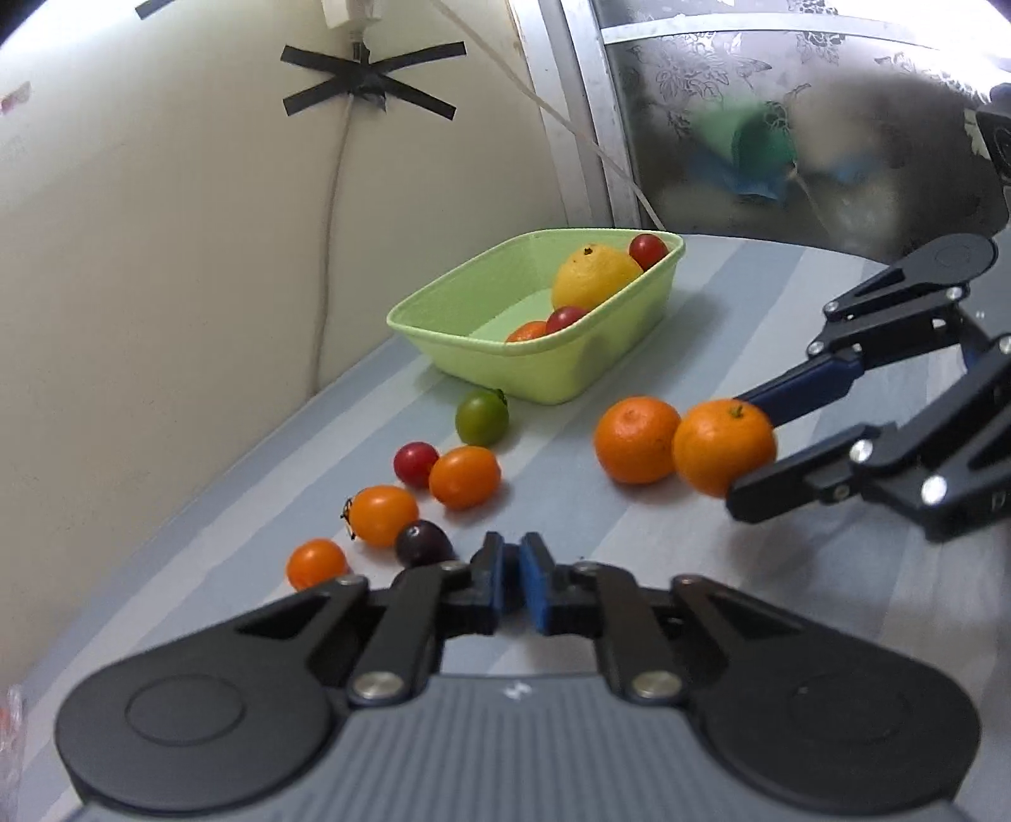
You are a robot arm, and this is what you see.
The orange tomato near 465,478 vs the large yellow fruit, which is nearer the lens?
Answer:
The orange tomato
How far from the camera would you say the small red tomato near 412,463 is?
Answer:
~24.8 cm
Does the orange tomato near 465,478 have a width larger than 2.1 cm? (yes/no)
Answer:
Yes
